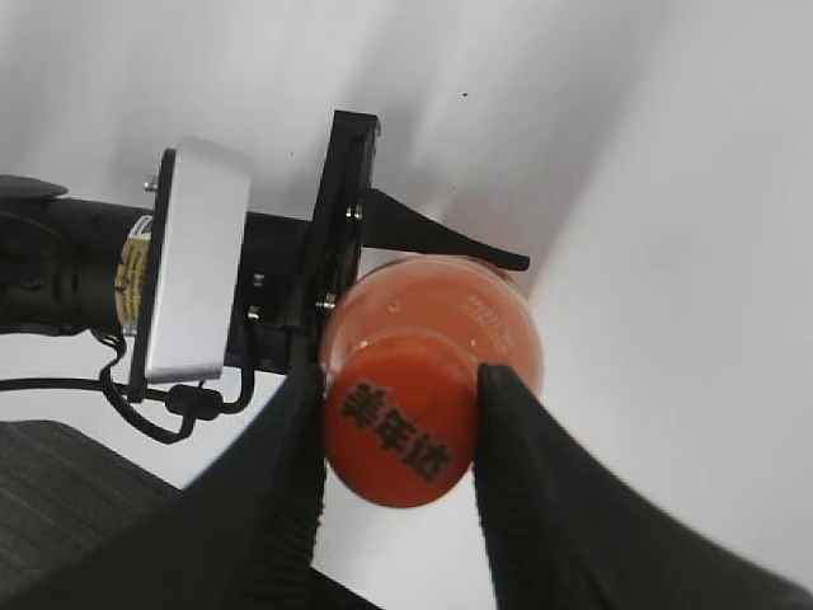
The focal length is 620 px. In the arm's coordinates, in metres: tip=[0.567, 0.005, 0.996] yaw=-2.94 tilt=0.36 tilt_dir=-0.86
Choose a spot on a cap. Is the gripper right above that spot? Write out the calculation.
Cap: pixel (400, 433)
Spot straight below the gripper: (403, 412)
Offset right in the image ≈ 0.002 m
Offset up in the image ≈ 0.001 m
Image right, in the arm's axes = (cos(yaw), sin(yaw)) = (cos(-2.94), sin(-2.94)) = (-0.980, -0.200)
Image up, in the arm's axes = (-sin(yaw), cos(yaw)) = (0.200, -0.980)
Move = offset right * image right + offset up * image up = 0.002 * (-0.980, -0.200) + 0.001 * (0.200, -0.980) = (-0.002, -0.001) m
New position = tip + move = (0.567, 0.005) + (-0.002, -0.001) = (0.565, 0.004) m
Distance to move = sqrt((-0.002)^2 + (-0.001)^2) = 0.002 m
Lined up (within 0.02 m)? 0.002 < 0.02, so yes
